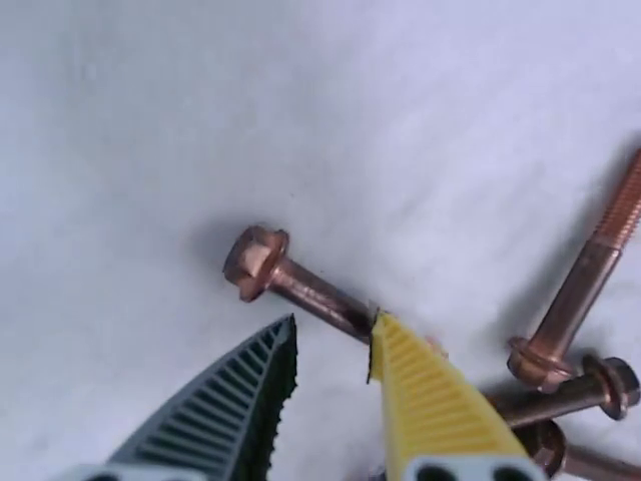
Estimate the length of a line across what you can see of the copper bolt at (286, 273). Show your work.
Real size ≈ 4.2 cm
Edge pixels: (230, 253), (352, 297)
Apparent size = sqrt((352 - 230)^2 + (297 - 253)^2) = 130 px
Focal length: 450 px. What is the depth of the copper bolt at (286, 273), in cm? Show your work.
Depth = focal length * real size / apparent size = 450 * 4.2 / 130 = 14.5 cm
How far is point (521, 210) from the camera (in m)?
0.144
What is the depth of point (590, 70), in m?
0.132
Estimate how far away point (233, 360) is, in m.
0.104
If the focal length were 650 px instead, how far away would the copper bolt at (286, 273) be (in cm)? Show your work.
Depth = focal length * real size / apparent size = 650 * 4.2 / 130 = 21.0 cm
